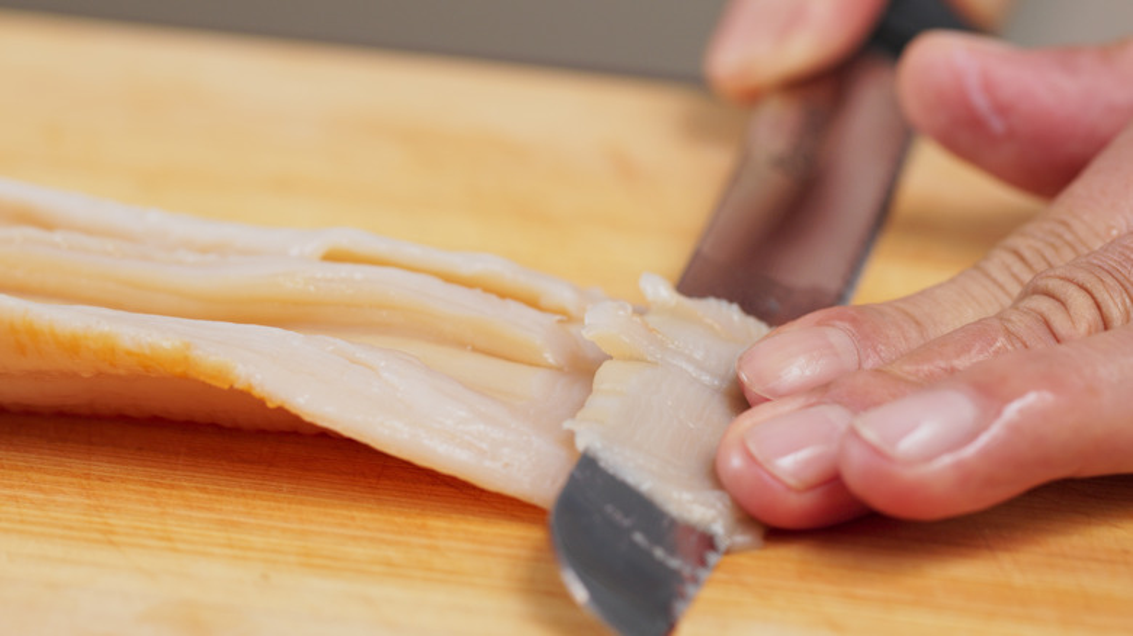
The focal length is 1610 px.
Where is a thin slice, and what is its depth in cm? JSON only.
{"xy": [668, 401], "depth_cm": 19.3}
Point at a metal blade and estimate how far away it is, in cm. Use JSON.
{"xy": [805, 195], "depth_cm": 26.2}
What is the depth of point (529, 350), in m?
0.206
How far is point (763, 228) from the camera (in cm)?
25.0
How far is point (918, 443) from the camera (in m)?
0.170
